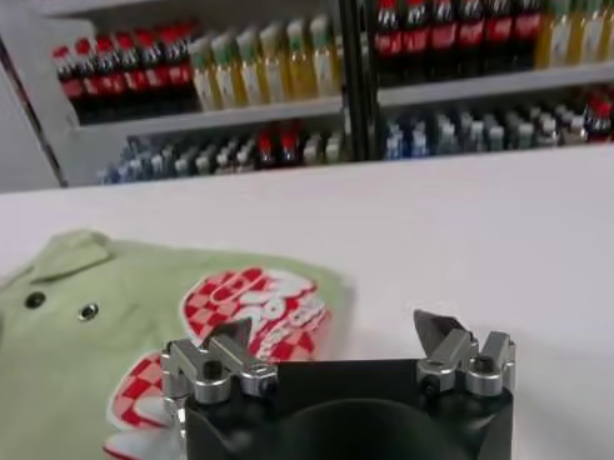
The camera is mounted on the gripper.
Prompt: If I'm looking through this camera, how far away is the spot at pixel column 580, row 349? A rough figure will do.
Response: Roughly 295 mm

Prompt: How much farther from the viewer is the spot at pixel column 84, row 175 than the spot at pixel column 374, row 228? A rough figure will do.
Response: Roughly 897 mm

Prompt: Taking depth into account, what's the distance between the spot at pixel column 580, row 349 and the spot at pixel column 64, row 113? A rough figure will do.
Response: Roughly 1540 mm

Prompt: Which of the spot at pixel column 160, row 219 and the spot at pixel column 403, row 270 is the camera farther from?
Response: The spot at pixel column 160, row 219

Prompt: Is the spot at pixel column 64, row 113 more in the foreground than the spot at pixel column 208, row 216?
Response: No

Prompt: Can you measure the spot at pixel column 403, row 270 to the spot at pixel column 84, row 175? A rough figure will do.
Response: Roughly 1308 mm

